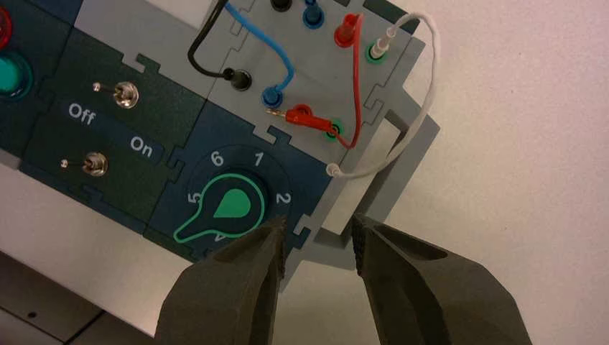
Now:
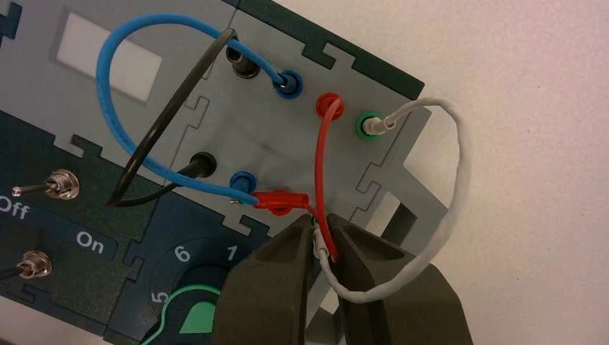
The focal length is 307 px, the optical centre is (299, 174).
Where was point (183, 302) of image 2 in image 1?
[218, 189]
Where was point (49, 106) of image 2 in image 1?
[122, 29]
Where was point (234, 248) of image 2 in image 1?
[261, 154]
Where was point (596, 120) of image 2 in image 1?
[569, 84]
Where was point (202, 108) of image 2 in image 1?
[243, 35]
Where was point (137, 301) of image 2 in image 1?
[175, 201]
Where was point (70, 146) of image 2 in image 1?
[135, 63]
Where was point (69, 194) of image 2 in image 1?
[129, 102]
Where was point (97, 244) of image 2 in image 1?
[147, 148]
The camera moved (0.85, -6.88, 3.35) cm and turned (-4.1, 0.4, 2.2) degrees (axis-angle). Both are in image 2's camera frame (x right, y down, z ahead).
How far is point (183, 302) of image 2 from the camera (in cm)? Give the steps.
Same point in image 1: (218, 189)
Lens distortion: small
Without the rotation = (218, 189) rotated by (4.1, -0.4, -2.2) degrees = (216, 170)
Parallax in y = 170 - 302 = -132 px
Pixels from centre = 170 - 174 = -4 px
Depth = (focal length · move down - pixels from centre · move ahead) / parallax = (307 · (-6.88) - (-4) · 3.35) / (-132) = (-2112.16 - (-13.4)) / (-132) = -2098.76 / (-132) = 15.9 cm
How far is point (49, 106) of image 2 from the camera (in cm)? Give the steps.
Same point in image 1: (122, 29)
Lens distortion: small
Without the rotation = (122, 29) rotated by (4.1, -0.4, -2.2) degrees = (106, 8)
Parallax in y = 8 - 106 = -98 px
Pixels from centre = 8 - 174 = -166 px
Depth = (focal length · move down - pixels from centre · move ahead) / parallax = (307 · (-6.88) - (-166) · 3.35) / (-98) = (-2112.16 - (-556.1)) / (-98) = -1556.06 / (-98) = 15.9 cm
